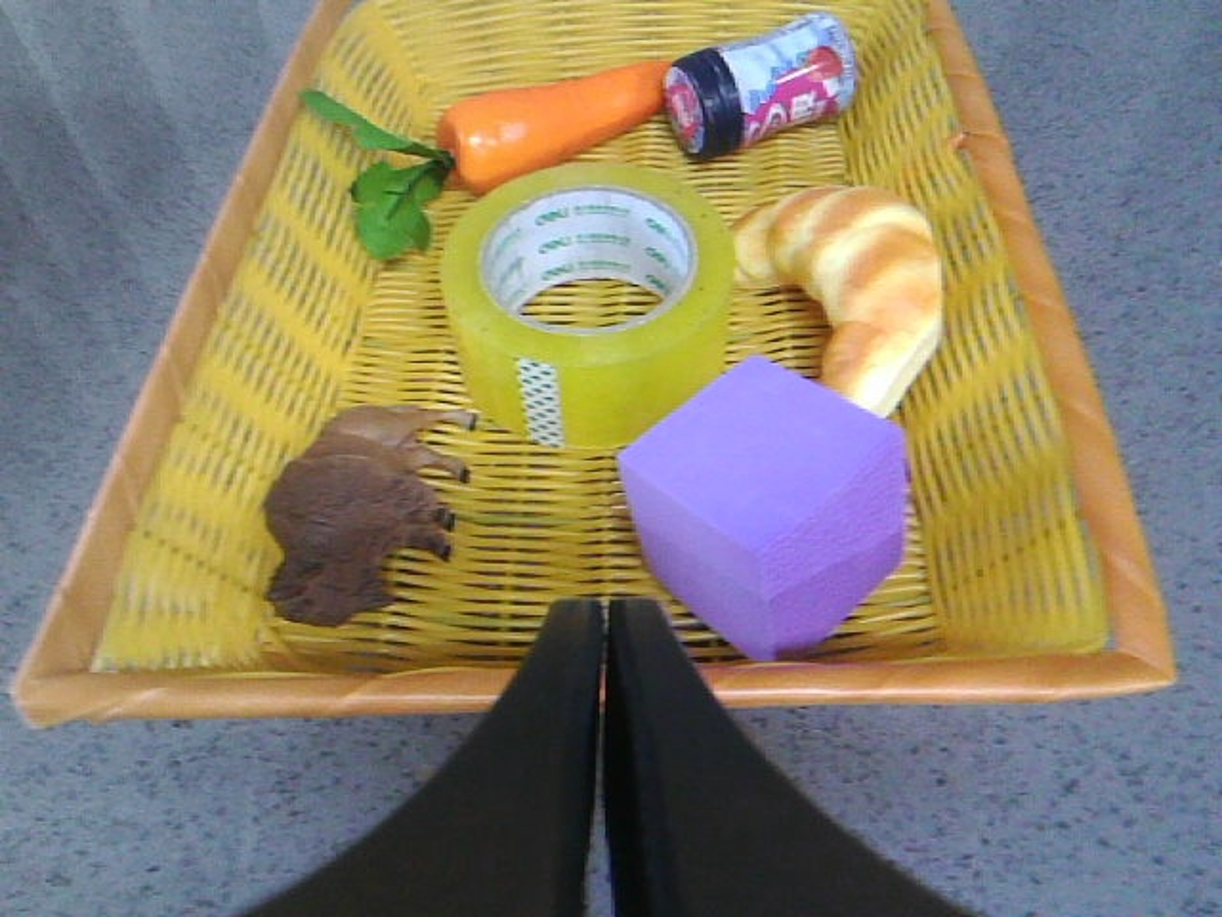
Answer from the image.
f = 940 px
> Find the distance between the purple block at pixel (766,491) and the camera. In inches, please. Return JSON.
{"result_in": 10.2}
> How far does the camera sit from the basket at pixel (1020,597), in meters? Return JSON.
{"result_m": 0.270}
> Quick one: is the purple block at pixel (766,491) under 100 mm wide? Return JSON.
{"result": true}
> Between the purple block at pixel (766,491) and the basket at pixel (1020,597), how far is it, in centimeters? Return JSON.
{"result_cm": 8.1}
